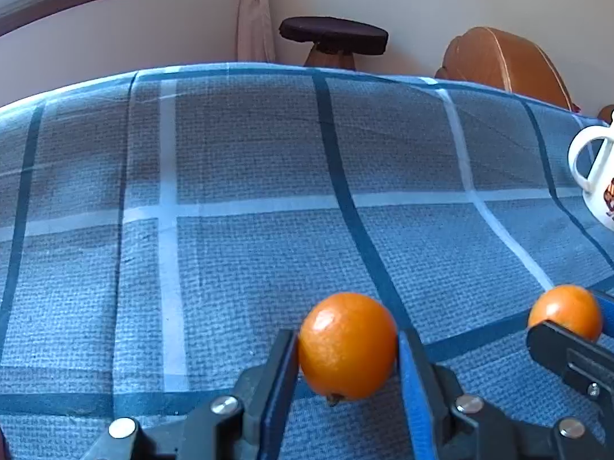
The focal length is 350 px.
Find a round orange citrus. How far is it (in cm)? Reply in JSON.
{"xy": [349, 338], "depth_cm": 11.2}
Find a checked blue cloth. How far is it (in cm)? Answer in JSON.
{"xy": [112, 245], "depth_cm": 15.5}
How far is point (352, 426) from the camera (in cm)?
12.4
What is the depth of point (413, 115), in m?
0.242
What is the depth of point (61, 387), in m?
0.103
